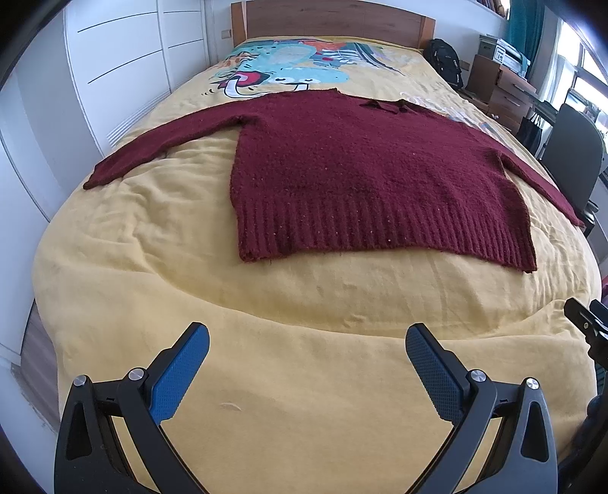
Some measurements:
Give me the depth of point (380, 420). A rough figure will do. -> Estimated at 14 cm.
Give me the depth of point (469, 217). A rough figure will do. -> Estimated at 25 cm.
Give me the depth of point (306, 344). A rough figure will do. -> Estimated at 17 cm.
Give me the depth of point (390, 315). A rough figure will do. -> Estimated at 21 cm.
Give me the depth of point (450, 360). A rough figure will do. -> Estimated at 7 cm.
